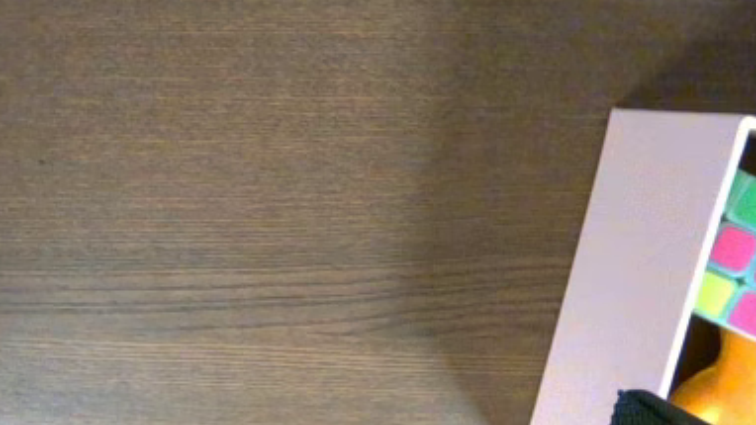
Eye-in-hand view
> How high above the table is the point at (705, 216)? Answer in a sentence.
Its height is 0.099m.
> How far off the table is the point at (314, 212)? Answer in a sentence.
Its height is 0.000m.
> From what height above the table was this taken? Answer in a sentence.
The camera is at 0.306m.
